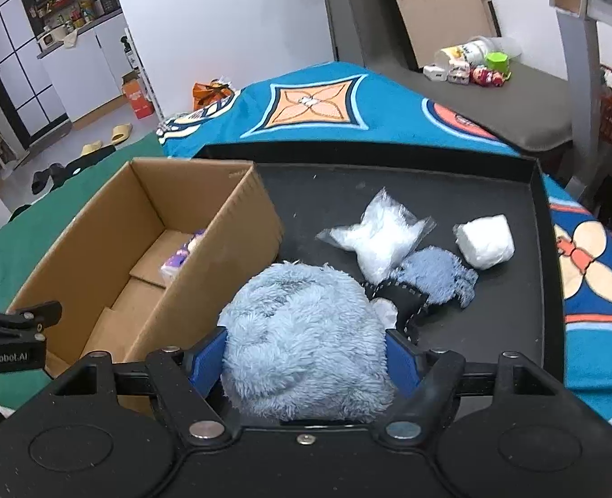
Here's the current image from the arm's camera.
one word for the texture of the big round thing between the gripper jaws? Fluffy
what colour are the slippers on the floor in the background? They're yellow.
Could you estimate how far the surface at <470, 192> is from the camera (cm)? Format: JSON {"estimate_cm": 29.8}
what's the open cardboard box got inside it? a small purple and white item
